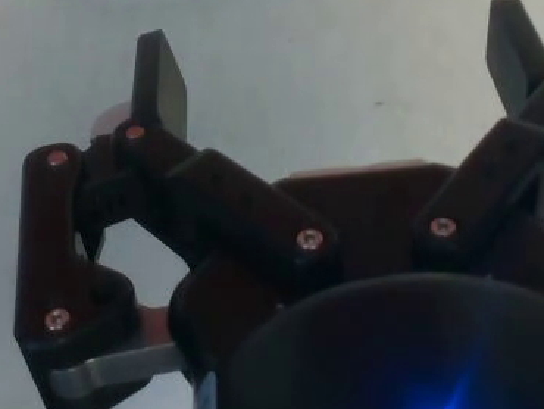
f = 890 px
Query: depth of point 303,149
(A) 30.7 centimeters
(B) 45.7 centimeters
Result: (B)
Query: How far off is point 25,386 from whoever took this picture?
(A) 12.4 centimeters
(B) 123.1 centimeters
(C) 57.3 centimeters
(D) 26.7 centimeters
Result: (C)
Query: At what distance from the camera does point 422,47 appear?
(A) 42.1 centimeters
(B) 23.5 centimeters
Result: (A)
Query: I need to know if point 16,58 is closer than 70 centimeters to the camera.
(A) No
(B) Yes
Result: (B)
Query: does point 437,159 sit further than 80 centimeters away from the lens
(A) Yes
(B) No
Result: (B)
